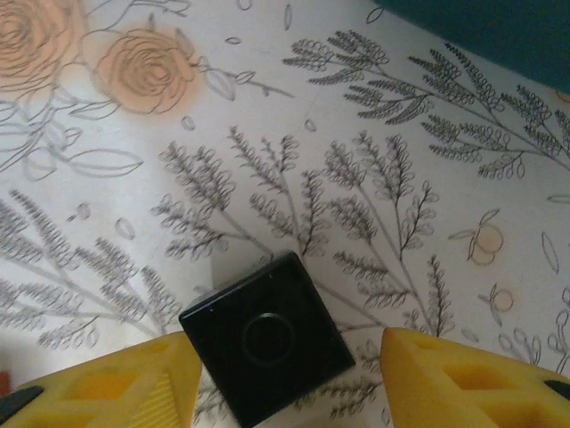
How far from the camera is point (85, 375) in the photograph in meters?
0.067

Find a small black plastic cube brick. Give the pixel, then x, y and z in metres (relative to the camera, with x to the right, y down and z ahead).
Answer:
[267,343], at (-0.005, 0.031, 0.083)

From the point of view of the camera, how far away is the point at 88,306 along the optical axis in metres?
0.101

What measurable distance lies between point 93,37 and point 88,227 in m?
0.058

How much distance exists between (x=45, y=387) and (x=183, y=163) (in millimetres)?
64

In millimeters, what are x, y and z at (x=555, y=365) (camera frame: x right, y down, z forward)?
(87, 49, 112)

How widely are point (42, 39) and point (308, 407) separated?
0.137 meters

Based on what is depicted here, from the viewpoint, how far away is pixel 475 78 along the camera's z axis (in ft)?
0.377

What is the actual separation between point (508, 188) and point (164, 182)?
0.363 ft

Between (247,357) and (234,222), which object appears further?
(234,222)

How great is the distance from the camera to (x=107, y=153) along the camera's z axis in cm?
10.4

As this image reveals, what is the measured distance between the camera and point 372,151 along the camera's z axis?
0.111 meters

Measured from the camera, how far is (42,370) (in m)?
0.099

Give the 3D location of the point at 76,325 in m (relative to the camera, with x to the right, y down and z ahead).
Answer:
(-0.062, 0.032, 0.101)

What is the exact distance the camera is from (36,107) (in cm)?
10.3

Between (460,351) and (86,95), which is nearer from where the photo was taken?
(460,351)

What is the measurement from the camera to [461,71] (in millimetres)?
115

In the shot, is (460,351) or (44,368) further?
(44,368)
